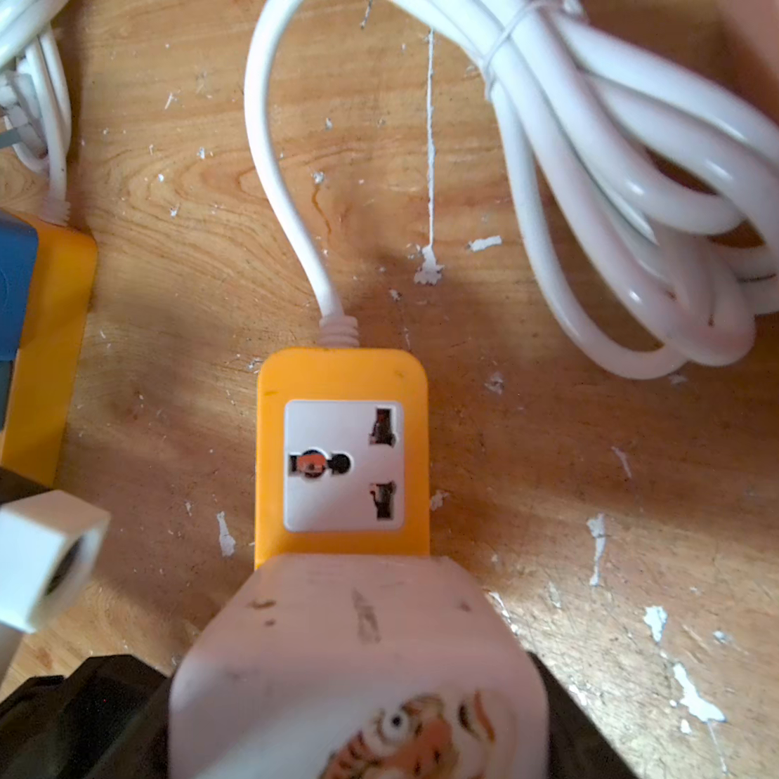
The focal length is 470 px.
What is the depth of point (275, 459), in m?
0.12
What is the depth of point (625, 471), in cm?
14.1
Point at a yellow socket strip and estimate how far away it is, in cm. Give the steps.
Position in the image: (342, 376)
Opposite edges: (255, 457), (428, 455)
Size in pixels = √((428 - 255)² + (457 - 455)²) = 173 px
Physical size ≈ 4.6 cm
Depth = focal length × physical size / size in pixels = 470 × 4.6 / 173 = 12.5 cm
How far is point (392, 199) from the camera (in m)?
0.17
